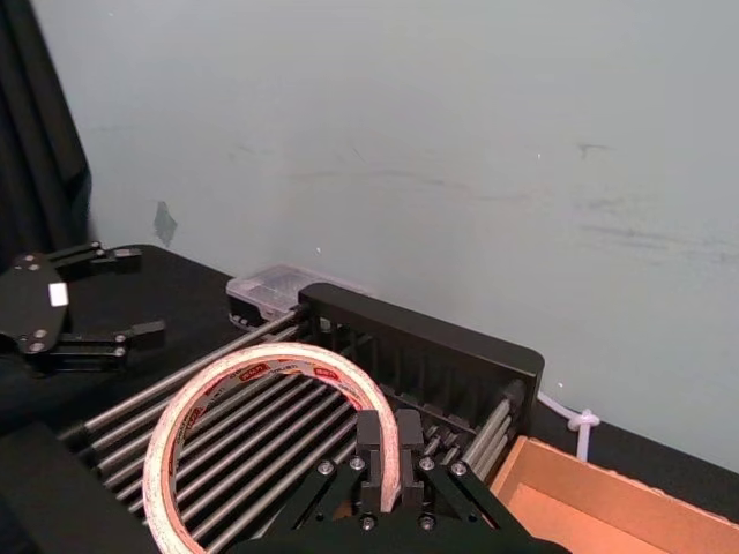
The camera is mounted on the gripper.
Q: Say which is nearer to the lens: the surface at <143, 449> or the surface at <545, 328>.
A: The surface at <143, 449>
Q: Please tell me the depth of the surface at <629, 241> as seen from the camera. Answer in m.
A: 0.333 m
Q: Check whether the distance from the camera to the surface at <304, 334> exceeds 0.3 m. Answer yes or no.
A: Yes
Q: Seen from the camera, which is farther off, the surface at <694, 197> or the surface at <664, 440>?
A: The surface at <664, 440>
